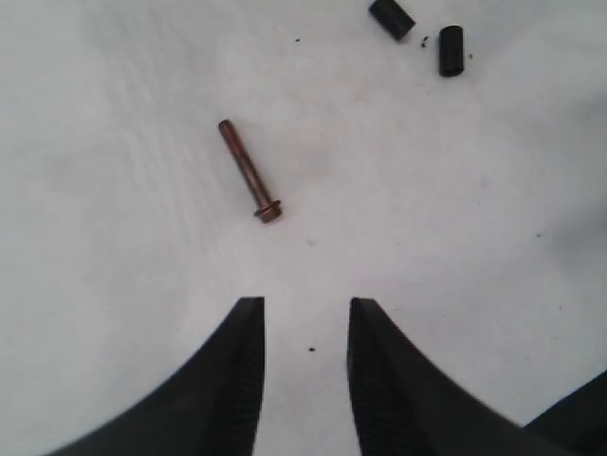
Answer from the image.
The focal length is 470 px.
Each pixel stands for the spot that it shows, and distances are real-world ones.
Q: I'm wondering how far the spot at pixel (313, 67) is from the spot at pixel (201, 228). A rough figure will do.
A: approximately 14 cm
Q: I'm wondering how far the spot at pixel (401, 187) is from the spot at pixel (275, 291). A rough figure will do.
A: approximately 12 cm
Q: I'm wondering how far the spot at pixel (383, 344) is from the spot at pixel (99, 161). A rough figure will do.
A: approximately 25 cm
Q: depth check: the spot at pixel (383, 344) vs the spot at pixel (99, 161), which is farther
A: the spot at pixel (99, 161)
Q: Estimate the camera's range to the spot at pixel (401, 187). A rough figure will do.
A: approximately 34 cm
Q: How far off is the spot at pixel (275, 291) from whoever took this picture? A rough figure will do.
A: approximately 30 cm
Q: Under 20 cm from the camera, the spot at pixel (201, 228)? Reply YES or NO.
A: NO
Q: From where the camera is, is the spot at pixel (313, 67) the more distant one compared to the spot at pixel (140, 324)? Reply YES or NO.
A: YES
